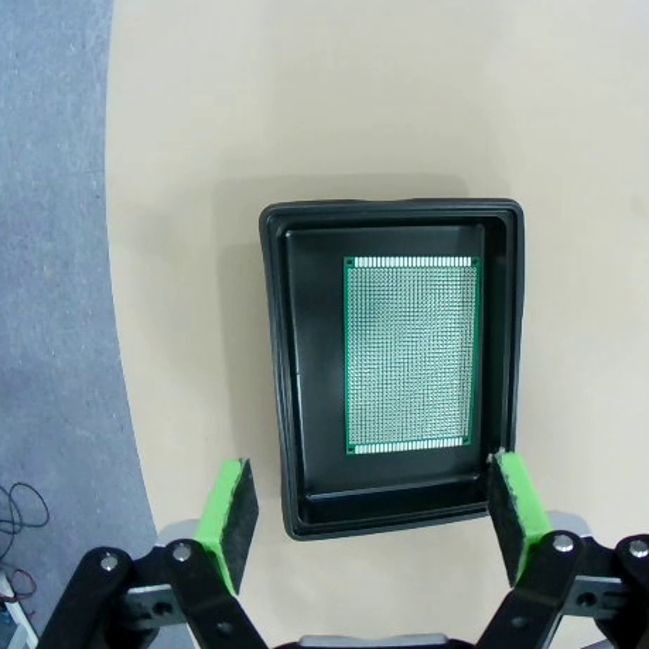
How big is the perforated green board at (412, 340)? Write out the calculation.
Real span ≈ 11.8 cm
Edge pixels: (412, 258), (412, 450)
Span in pixels = 450 - 258 = 192 px
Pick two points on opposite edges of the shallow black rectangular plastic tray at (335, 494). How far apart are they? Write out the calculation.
Real span ≈ 13.3 cm
Edge pixels: (275, 371), (518, 362)
Span in pixels = √((518 - 275)² + (371 - 362)²) = 243 px
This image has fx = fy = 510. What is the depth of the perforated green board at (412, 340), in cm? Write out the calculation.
Depth = focal length · real span / span in pixels = 510 · 11.8 / 192 = 31.3 cm
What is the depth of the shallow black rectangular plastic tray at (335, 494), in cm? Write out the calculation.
Depth = focal length · real span / span in pixels = 510 · 13.3 / 243 = 27.9 cm
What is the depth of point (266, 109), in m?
0.26
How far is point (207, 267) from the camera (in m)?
0.27
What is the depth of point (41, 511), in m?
1.17
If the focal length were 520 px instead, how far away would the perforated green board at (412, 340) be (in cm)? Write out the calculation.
Depth = focal length · real span / span in pixels = 520 · 11.8 / 192 = 32.0 cm
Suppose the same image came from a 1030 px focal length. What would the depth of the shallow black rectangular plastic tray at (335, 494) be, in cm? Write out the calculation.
Depth = focal length · real span / span in pixels = 1030 · 13.3 / 243 = 56.4 cm
